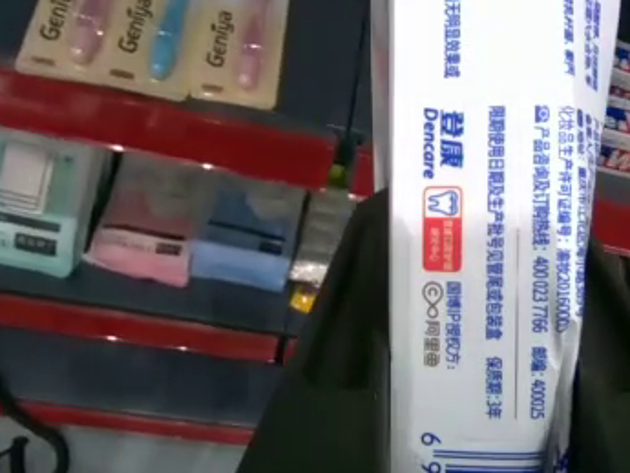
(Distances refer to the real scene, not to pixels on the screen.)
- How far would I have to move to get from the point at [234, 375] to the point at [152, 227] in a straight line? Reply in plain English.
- Taking depth into account, the point at [234, 375] and the point at [152, 227] are 450 mm apart.
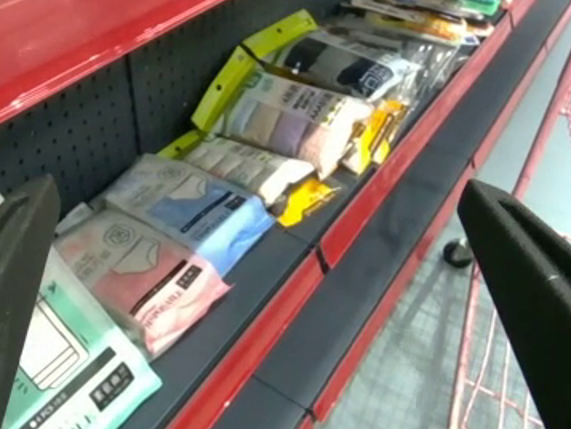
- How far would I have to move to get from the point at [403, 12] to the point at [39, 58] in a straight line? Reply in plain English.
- Taking depth into account, the point at [403, 12] and the point at [39, 58] are 1042 mm apart.
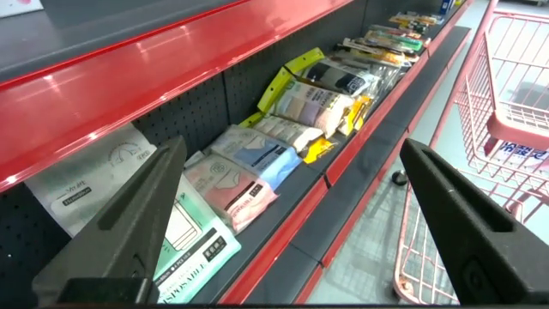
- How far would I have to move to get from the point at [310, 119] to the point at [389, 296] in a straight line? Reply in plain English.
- Taking depth into account, the point at [310, 119] and the point at [389, 296] are 676 mm apart.
